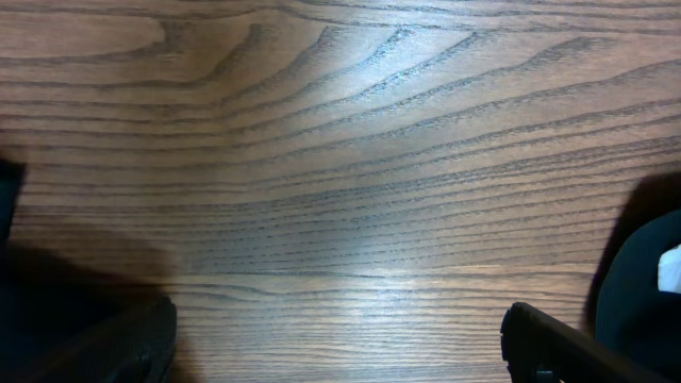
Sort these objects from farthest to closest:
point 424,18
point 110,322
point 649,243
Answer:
point 649,243, point 424,18, point 110,322

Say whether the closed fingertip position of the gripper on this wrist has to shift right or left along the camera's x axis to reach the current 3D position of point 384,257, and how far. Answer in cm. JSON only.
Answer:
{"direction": "right", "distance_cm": 2.4}

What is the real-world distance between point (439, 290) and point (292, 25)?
6.20 inches

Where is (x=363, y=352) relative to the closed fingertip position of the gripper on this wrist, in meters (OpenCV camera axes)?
(0.014, 0.064, 0.114)

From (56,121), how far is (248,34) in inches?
3.67

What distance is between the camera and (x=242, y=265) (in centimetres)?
18.2

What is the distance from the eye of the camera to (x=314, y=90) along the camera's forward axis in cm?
15.4

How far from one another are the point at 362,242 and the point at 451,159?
2.44 inches

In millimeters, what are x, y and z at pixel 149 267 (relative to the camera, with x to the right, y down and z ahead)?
(-100, 39, 179)

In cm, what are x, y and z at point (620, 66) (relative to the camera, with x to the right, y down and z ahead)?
(13.0, -5.9, 16.0)

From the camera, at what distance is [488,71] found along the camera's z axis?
15.6cm

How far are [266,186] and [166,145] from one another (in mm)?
49

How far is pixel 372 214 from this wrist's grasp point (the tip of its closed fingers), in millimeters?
87

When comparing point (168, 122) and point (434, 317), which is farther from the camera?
point (434, 317)

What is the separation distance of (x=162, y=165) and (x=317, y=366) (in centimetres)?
14.7

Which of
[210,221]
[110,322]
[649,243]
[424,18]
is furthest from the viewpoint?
[649,243]

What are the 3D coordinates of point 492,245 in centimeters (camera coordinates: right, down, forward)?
(8.3, 2.9, 18.9)

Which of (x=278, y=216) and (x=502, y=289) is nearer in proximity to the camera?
(x=278, y=216)

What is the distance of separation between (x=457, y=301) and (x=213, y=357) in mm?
147

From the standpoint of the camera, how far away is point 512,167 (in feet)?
0.570

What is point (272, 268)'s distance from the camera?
18.4 centimetres

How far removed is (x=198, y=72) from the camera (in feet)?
0.485

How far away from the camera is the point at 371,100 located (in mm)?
157

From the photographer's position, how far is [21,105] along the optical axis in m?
0.147

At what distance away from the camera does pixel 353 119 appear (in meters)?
0.160

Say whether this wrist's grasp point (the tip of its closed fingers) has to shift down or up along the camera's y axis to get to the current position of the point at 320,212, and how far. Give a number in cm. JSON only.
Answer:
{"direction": "up", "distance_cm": 2.4}

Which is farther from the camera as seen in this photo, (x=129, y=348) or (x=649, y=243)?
(x=649, y=243)
